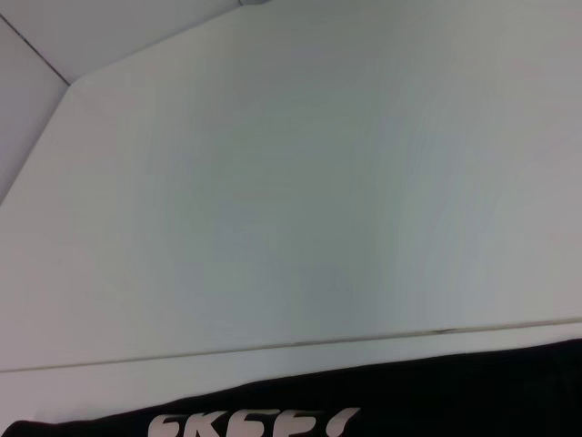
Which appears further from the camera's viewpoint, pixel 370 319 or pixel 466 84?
pixel 466 84

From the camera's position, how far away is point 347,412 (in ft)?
1.166

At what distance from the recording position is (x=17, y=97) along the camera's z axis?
957 mm

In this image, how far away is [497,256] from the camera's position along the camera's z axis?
389 mm

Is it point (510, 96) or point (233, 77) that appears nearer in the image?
point (510, 96)

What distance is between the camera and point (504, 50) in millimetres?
510

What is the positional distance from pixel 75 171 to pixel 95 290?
0.275 metres

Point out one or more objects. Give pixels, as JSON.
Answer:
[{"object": "lettering", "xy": [255, 424]}]

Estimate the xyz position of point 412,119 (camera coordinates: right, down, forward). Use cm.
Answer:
(10.8, -9.4, 51.6)

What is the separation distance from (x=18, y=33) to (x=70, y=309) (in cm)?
59.8

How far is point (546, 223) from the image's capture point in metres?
0.386

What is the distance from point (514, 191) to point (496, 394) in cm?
16.3

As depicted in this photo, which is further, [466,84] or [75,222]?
[75,222]

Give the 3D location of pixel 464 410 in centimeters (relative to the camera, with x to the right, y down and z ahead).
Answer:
(9.5, 10.8, 31.6)

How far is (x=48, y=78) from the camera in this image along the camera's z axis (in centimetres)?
101.6

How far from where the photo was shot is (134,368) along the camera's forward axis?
0.506 meters

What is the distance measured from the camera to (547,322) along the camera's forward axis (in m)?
0.345

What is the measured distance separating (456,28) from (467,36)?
0.91 inches
